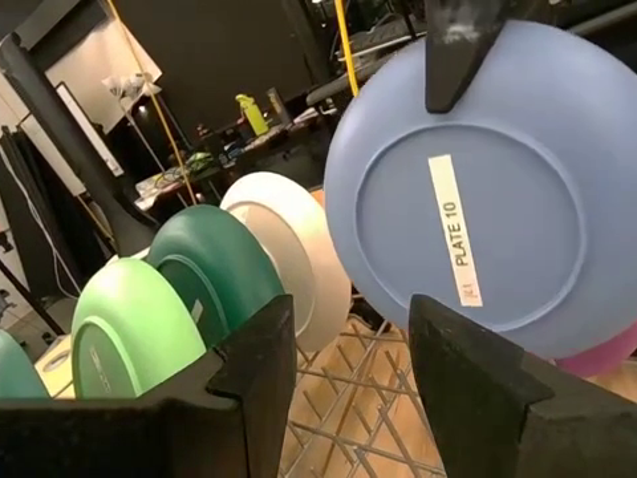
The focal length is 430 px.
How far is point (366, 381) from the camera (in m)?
0.46
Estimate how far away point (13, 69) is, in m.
1.64
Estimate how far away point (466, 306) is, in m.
0.25
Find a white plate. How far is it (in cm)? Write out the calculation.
Pixel: (267, 201)
Endpoints: (253, 174), (340, 331)
Apparent size = sqrt((340 - 253)^2 + (331 - 174)^2) = 179 px
Physical size: about 19.8 cm
Distance from the camera = focal length * physical size / apparent size = 430 * 19.8 / 179 = 47.6 cm
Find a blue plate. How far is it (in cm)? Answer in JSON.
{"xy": [508, 206], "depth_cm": 21.6}
